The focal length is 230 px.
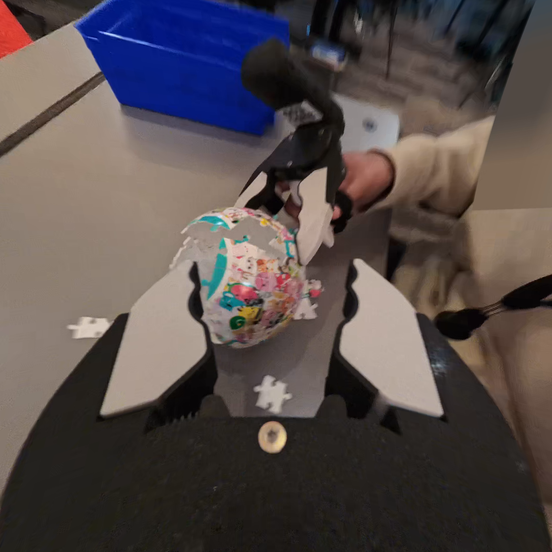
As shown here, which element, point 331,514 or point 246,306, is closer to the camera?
point 331,514

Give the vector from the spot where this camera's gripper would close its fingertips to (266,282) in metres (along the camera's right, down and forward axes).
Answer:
(-0.006, 0.015, 0.030)

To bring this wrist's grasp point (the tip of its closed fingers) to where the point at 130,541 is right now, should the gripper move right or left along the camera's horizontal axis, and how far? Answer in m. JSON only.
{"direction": "left", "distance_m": 0.022}

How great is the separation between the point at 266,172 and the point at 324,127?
0.073 m

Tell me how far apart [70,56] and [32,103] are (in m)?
0.162

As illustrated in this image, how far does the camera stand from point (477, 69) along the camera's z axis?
2.442m

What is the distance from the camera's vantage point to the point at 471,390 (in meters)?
0.062

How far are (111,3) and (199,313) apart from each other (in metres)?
0.571

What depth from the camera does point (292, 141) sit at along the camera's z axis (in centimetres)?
25.0

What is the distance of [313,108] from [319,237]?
12.5 centimetres

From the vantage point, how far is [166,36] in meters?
0.468

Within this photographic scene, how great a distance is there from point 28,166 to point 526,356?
2.193ft

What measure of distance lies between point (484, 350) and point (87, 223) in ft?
1.739

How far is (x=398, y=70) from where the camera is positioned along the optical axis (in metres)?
2.191

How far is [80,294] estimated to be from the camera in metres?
0.268

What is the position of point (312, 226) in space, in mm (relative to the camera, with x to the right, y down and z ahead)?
(30, -42, 196)

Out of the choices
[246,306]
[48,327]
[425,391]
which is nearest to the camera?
[425,391]

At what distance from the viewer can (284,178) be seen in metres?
0.254

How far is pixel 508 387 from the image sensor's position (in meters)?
0.252

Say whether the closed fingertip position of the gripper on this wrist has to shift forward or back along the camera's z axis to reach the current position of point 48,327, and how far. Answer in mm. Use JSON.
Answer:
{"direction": "forward", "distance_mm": 105}

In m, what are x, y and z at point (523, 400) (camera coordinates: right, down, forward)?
(0.250, 0.126, 0.234)

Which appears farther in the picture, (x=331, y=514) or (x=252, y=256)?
(x=252, y=256)

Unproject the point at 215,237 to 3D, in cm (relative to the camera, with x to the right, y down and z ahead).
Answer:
(-4.6, -2.9, 17.7)

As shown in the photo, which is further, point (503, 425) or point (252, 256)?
point (252, 256)

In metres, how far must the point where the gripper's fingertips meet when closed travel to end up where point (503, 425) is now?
0.113

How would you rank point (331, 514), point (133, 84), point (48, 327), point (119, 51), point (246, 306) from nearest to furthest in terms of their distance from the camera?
point (331, 514) < point (246, 306) < point (48, 327) < point (119, 51) < point (133, 84)

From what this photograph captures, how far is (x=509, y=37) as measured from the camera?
2.511 meters
